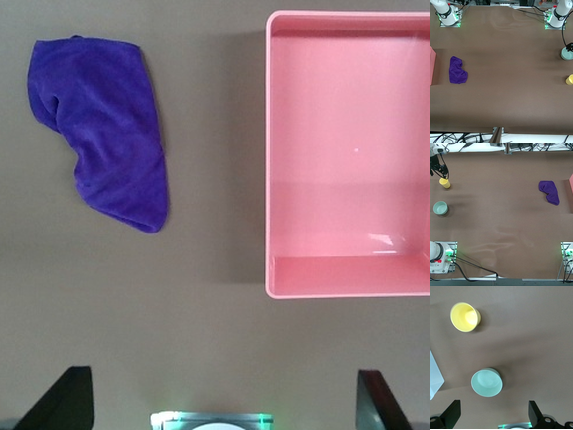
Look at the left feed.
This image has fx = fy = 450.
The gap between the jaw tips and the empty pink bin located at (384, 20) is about 432 millimeters.
